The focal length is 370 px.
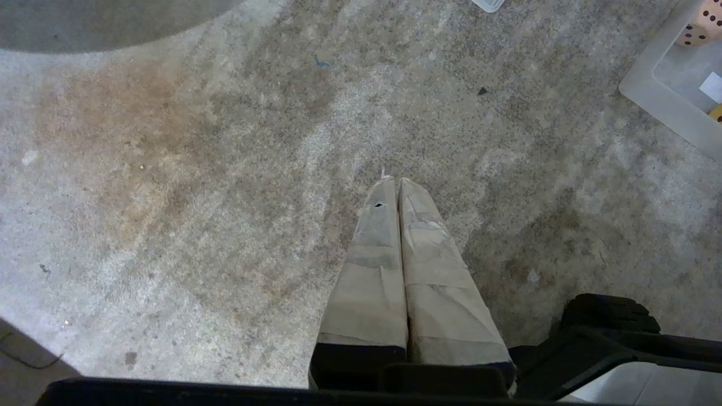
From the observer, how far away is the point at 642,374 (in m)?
0.312

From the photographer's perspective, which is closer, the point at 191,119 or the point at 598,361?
the point at 598,361

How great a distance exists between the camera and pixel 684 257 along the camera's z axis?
559mm

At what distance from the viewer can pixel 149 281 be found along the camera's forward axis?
56.7cm

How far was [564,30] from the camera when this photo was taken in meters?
0.535

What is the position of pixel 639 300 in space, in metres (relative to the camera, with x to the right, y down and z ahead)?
(0.433, 0.142, 0.564)

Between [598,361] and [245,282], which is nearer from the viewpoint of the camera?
[598,361]

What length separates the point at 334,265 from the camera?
1.844ft

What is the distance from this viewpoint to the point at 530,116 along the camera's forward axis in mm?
544

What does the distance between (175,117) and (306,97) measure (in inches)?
7.89

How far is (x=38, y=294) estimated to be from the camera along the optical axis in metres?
0.570

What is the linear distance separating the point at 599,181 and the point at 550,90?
158 millimetres

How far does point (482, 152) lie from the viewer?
1.801ft

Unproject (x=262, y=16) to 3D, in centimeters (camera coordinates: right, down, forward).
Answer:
(-14.8, -28.8, 53.6)

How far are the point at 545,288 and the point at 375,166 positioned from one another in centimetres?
32.6

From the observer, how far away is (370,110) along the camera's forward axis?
1.790ft

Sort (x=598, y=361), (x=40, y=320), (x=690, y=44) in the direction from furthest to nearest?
1. (x=40, y=320)
2. (x=690, y=44)
3. (x=598, y=361)

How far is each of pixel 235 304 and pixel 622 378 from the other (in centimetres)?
49.5

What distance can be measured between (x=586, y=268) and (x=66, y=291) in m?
0.815

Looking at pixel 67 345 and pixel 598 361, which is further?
pixel 67 345

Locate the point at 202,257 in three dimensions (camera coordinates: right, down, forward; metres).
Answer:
(-0.248, 0.074, 0.563)

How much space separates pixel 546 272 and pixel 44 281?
2.577 feet

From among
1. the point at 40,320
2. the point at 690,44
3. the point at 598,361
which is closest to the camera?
the point at 598,361
